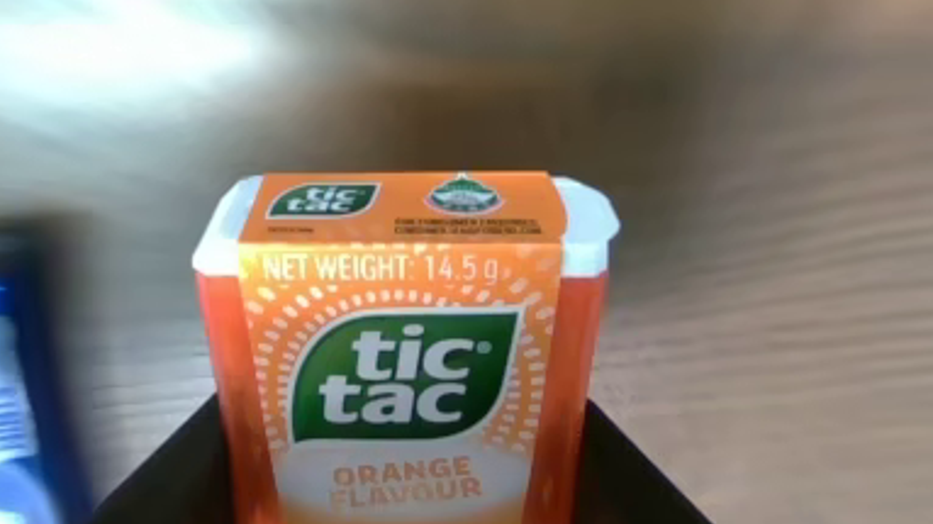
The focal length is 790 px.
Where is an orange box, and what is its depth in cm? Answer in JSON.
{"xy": [400, 286], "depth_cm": 7.1}
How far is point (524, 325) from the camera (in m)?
0.07
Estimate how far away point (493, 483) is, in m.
0.08
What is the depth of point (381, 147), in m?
0.14
